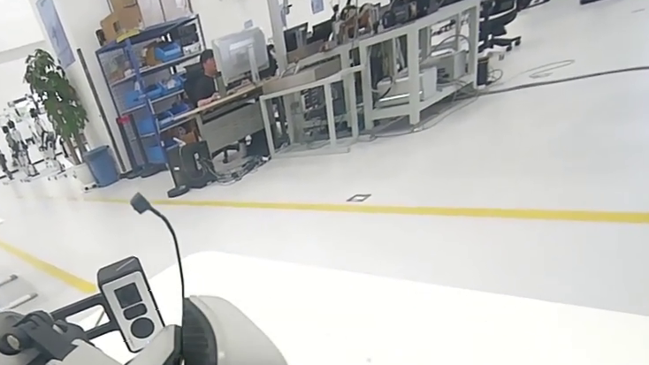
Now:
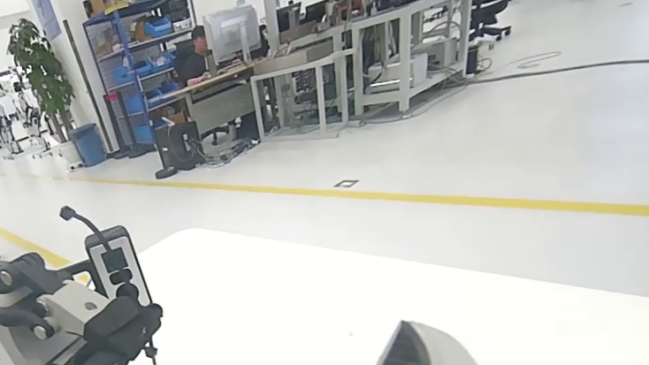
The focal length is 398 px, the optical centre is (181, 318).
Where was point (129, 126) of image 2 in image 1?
[141, 147]
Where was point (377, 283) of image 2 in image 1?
[392, 307]
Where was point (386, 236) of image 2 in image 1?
[401, 250]
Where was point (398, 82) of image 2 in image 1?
[408, 96]
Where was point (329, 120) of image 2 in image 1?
[339, 135]
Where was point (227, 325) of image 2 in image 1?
hidden
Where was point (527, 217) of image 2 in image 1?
[547, 228]
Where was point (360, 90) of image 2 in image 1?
[369, 105]
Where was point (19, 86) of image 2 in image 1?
[34, 112]
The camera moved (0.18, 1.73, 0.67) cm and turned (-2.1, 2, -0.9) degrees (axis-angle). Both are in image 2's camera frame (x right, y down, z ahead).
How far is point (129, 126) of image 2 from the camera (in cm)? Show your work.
Same point in image 1: (141, 147)
Lens distortion: small
Without the rotation = (141, 147) rotated by (2.1, -2, 0.9) degrees = (129, 128)
Parallax in y = 128 − 126 = 2 px, too small to triangulate
Depth ≈ 498.3 cm
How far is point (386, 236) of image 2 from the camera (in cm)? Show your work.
Same point in image 1: (401, 250)
Lens distortion: small
Without the rotation = (401, 250) rotated by (2.1, -2, 0.9) degrees = (386, 240)
Parallax in y = 240 − 236 = 4 px, too small to triangulate
Depth ≈ 201.7 cm
